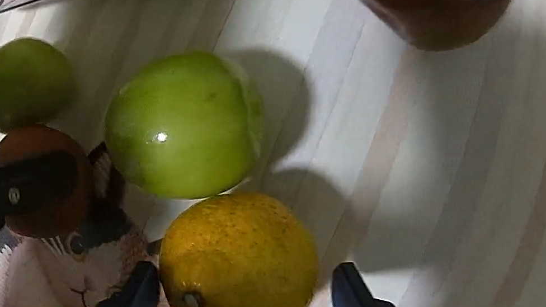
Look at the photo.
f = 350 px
Hey, how wide's the green apple near column 186, row 126? -> 5.5 centimeters
